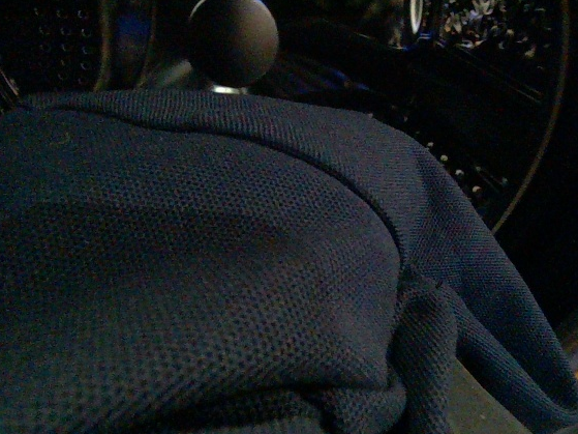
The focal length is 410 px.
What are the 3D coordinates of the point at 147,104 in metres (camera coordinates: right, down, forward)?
(-0.026, -0.021, 0.077)

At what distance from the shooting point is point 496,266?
102 millimetres

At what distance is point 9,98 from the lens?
483mm

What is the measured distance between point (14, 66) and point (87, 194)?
515 millimetres

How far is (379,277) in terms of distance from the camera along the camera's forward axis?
0.226 feet

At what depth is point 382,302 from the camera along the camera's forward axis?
68mm

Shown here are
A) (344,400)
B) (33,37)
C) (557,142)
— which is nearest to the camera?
(344,400)

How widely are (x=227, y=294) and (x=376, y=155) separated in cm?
4.4

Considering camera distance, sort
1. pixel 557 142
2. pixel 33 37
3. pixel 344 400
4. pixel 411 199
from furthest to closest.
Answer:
pixel 33 37
pixel 557 142
pixel 411 199
pixel 344 400

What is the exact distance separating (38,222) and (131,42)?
1.672 feet

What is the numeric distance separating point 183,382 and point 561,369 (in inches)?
3.87

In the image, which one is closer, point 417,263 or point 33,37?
point 417,263

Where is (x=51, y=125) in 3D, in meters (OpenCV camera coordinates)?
(-0.045, -0.017, 0.079)

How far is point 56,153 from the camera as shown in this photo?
7.1 cm

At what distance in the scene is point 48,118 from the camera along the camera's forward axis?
0.081 m

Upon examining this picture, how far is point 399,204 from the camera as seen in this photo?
82 mm

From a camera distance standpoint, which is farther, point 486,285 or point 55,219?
point 486,285

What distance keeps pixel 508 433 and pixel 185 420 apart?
4.5 centimetres

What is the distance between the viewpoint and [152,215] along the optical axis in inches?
2.51

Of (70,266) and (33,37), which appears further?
(33,37)

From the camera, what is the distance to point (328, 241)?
64 millimetres

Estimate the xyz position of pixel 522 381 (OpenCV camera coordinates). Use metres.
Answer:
(0.054, 0.038, 0.092)

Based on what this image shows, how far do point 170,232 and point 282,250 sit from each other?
1.7 cm
